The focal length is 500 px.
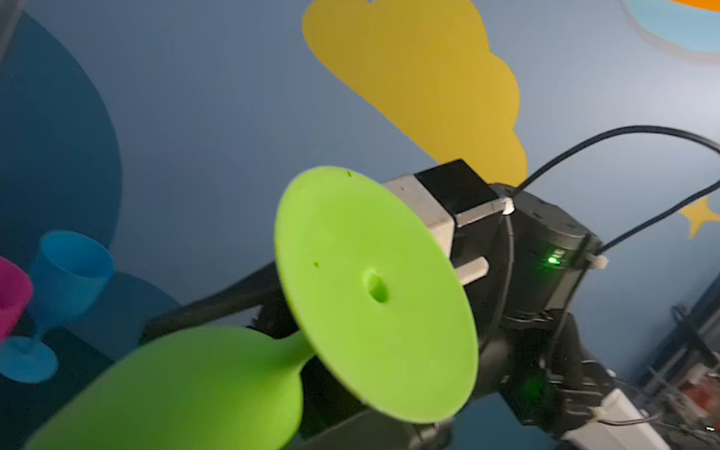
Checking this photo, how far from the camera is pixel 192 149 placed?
2.316 feet

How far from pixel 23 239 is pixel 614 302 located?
0.877 m

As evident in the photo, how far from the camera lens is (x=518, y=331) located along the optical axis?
280 mm

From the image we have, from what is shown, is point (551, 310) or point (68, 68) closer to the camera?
point (551, 310)

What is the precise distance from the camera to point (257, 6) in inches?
25.73

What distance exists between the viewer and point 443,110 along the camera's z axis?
2.197 ft

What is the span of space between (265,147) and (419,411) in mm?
612

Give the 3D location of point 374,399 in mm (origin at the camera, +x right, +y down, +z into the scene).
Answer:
(4, 37, 113)

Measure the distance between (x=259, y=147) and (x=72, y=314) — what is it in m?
0.300

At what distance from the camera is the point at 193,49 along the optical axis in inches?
26.48

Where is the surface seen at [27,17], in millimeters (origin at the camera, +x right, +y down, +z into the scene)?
(-438, -255, 678)

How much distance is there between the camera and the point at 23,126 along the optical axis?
715 mm

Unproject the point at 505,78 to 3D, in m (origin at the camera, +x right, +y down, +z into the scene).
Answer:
(0.191, -0.177, 0.654)

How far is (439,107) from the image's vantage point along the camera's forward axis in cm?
66.9

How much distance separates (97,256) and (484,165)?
0.515m

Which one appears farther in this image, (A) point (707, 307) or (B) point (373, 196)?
(A) point (707, 307)

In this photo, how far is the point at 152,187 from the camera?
0.724 metres

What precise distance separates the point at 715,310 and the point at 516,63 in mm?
422

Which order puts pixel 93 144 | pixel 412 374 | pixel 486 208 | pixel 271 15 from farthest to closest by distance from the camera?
pixel 93 144, pixel 271 15, pixel 486 208, pixel 412 374

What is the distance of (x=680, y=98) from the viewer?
64.5 centimetres

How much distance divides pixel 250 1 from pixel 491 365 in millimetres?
549

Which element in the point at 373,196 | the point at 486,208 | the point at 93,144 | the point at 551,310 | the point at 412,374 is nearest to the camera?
the point at 412,374

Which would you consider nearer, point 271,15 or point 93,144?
point 271,15
